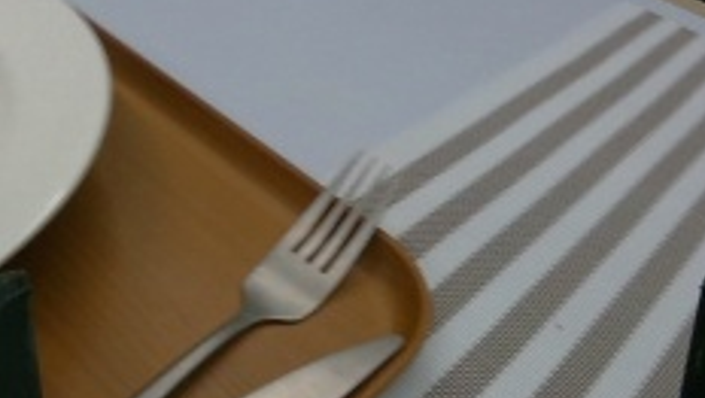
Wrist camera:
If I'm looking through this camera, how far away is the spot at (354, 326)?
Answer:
19.6 centimetres
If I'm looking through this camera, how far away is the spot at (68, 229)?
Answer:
20.2 centimetres
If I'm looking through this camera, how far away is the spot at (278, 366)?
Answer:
18.1 centimetres
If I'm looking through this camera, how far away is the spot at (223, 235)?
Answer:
21.3 centimetres
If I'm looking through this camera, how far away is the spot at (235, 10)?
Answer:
33.5 centimetres
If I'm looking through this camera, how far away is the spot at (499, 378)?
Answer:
19.8 centimetres
